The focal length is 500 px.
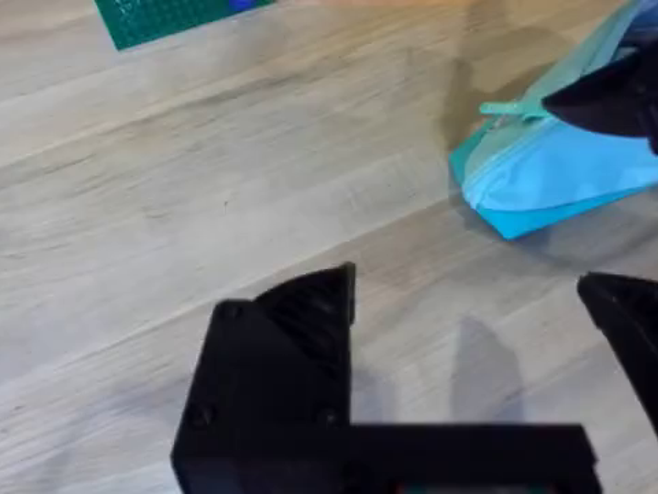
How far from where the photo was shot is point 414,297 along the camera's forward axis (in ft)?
1.074

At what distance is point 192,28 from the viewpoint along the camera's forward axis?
373 millimetres

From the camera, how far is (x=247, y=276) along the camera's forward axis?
1.060 ft

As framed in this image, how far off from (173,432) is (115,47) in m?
0.264

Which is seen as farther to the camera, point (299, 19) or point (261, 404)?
point (299, 19)

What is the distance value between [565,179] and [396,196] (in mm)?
110

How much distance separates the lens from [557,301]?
33.4cm

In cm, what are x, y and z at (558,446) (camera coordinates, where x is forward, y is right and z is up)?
(8.8, 4.2, -3.6)

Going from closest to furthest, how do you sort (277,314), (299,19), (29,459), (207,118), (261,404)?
(261,404), (277,314), (29,459), (207,118), (299,19)

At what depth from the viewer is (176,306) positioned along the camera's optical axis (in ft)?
1.032

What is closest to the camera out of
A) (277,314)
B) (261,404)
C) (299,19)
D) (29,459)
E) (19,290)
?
(261,404)

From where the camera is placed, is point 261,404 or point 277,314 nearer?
point 261,404

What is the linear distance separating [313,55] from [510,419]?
29.0cm

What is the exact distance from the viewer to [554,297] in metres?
0.335

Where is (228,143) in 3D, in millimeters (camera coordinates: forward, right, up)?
(350, -69, 71)

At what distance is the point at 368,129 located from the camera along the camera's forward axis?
0.362m

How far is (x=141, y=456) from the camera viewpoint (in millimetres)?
289

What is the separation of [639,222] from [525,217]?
0.100m

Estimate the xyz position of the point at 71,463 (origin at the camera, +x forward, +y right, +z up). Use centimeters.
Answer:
(28.6, -14.3, -12.0)

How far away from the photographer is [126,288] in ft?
1.036

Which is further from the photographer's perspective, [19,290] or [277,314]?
[19,290]

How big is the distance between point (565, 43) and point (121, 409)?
0.422 metres

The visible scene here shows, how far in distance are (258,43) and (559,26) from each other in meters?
0.248
